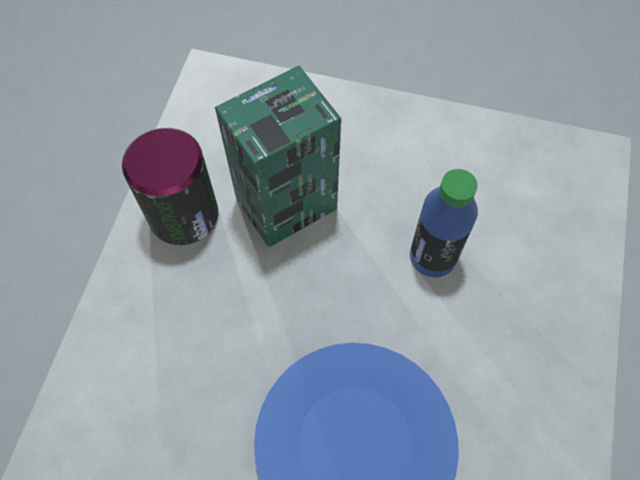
> is the box at x=282, y=154 further away than 100 cm from cam
Nope
> is the can at x=171, y=185 further away than 100 cm from cam
Nope
> is the bottle at x=445, y=224 further away than 40 cm from cam
Yep
> is the point at x=482, y=56 further away than 100 cm from cam
Yep
> is the point at x=112, y=205 further away than 280 cm from cam
Nope
> is the point at x=25, y=99 further away than 360 cm from cam
Nope
> depth of the point at x=276, y=430
It's 59.0 cm away.
